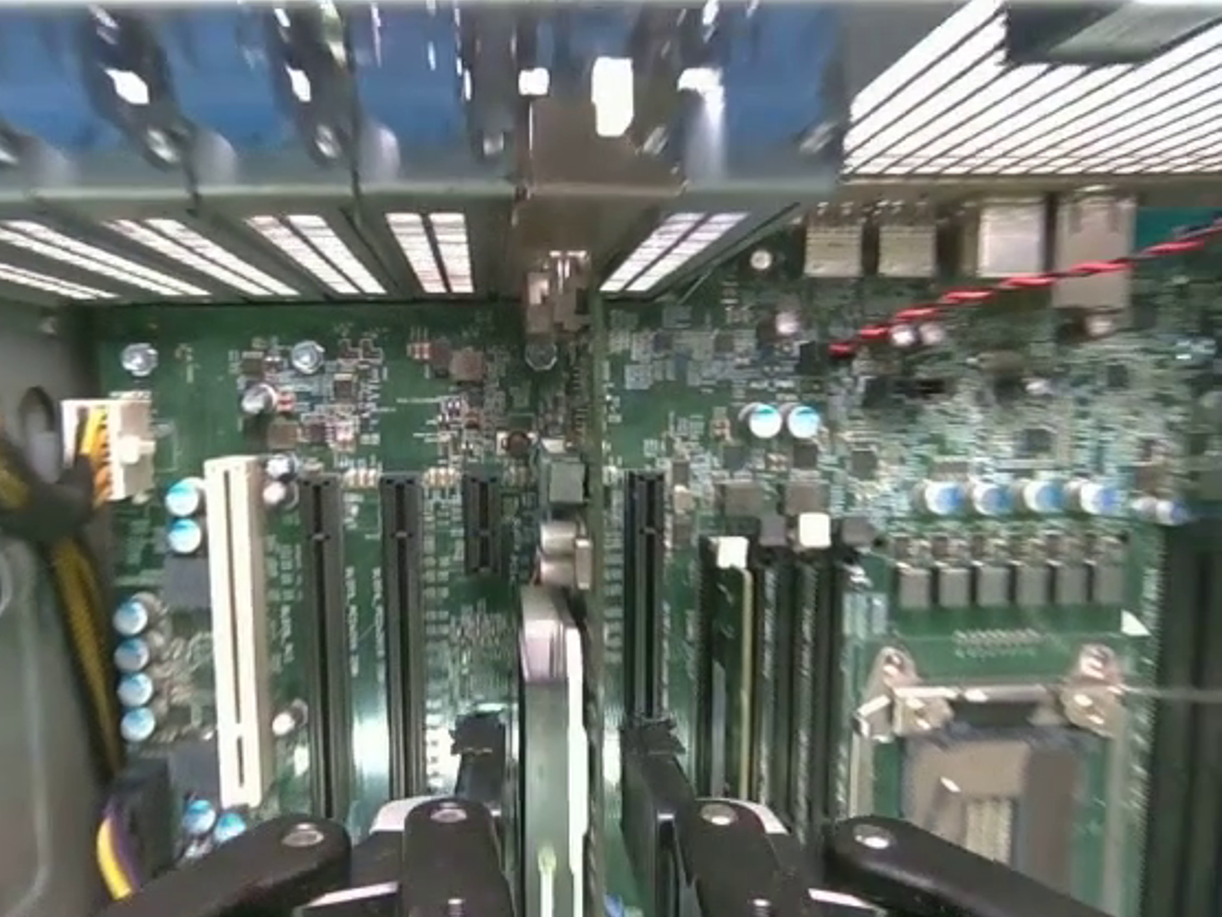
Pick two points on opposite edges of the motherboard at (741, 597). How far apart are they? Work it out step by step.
Actual size: about 27.6 cm
Edges: (121, 674), (1164, 546)
Size in pixels = sqrt((1164 - 121)^2 + (674 - 546)^2) = 1051 px
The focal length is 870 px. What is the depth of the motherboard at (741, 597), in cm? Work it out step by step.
Distance from the camera = focal length * actual size / size in pixels = 870 * 27.6 / 1051 = 22.8 cm
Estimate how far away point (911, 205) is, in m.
0.20
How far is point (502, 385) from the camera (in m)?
0.22
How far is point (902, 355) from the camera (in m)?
0.22
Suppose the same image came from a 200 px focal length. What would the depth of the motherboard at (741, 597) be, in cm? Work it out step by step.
Distance from the camera = focal length * actual size / size in pixels = 200 * 27.6 / 1051 = 5.3 cm
